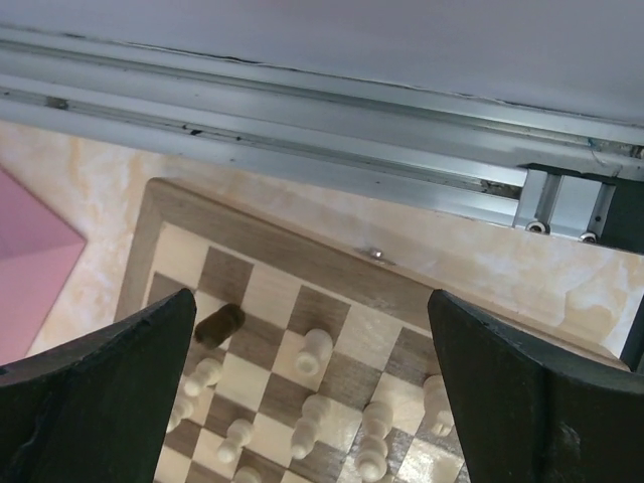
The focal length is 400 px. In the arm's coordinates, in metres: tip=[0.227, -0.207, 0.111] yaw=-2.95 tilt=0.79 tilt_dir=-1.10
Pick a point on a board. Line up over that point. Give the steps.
Board: pixel (245, 261)
Going straight down, the gripper lands at: (348, 265)
Gap right in the image ~ -0.061 m
Gap up in the image ~ 0.000 m
Image right, in the arm's axes = (cos(yaw), sin(yaw)) = (cos(-2.95), sin(-2.95)) = (-0.982, -0.190)
Image up, in the arm's axes = (-sin(yaw), cos(yaw)) = (0.190, -0.982)
Move = gap right * image right + gap up * image up = -0.061 * (-0.982, -0.190) + 0.000 * (0.190, -0.982) = (0.060, 0.012) m
New position = tip + move = (0.227, -0.207) + (0.060, 0.012) = (0.287, -0.195) m
Distance to move = sqrt(0.060**2 + 0.012**2) = 0.061 m
Lined up before the move (within 0.02 m)? 0.061 >= 0.02, so no
